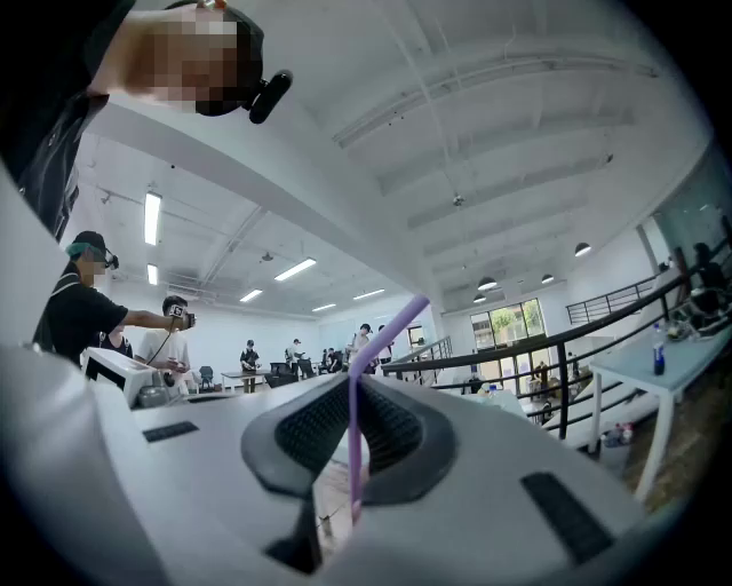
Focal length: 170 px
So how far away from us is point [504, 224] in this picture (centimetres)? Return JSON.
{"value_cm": 393.9}
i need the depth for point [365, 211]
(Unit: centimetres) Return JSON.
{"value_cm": 192.7}
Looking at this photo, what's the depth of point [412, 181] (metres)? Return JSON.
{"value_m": 2.431}
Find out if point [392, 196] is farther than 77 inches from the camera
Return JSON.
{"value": true}
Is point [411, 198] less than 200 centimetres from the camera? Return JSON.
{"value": false}
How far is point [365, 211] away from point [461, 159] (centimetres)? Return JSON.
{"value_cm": 182.7}
